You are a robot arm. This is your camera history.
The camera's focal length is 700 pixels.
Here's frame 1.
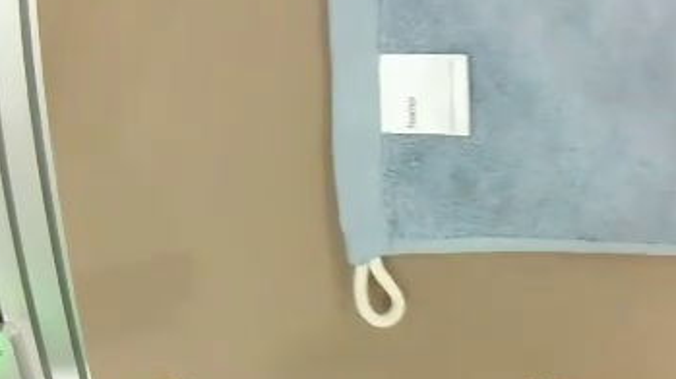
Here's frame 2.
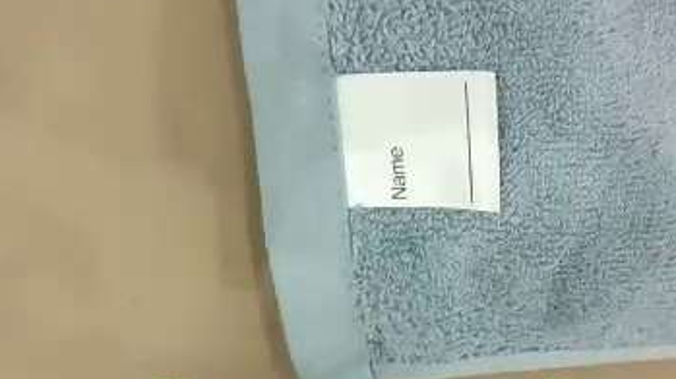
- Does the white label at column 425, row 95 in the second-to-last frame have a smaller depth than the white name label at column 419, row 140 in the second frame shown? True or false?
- False.
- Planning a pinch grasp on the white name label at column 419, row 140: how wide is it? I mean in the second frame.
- 3.4 cm.
